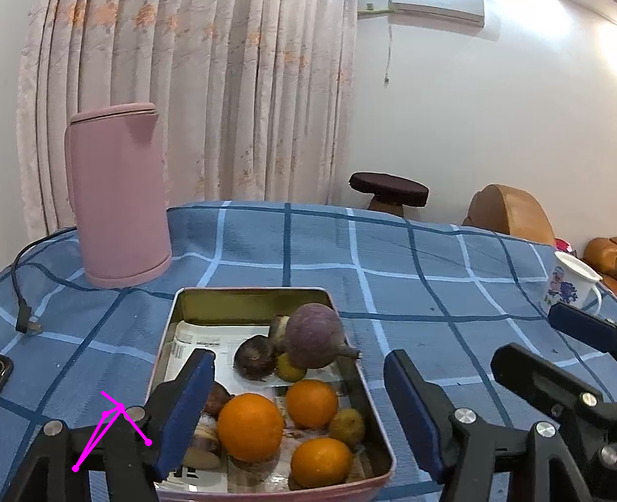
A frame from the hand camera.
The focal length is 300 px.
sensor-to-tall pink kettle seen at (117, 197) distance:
30 cm.
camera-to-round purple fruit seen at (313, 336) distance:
21 cm.
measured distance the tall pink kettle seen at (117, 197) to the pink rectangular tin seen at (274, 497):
34 cm.
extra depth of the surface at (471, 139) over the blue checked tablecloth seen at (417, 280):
174 cm.
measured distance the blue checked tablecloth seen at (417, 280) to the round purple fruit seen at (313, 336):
27 cm.
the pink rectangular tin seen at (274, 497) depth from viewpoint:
11 cm.
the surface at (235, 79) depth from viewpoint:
126 cm.
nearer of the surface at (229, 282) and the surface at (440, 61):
The surface at (229, 282).
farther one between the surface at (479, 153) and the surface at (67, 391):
The surface at (479, 153).
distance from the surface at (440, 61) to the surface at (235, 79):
183 cm.
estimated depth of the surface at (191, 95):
106 cm.
